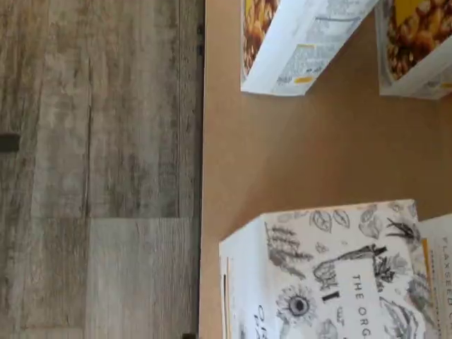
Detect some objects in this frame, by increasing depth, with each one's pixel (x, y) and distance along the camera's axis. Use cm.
white food box: [355, 271]; 16.1 cm
white food box: [287, 45]; 29.0 cm
white food box: [414, 40]; 33.1 cm

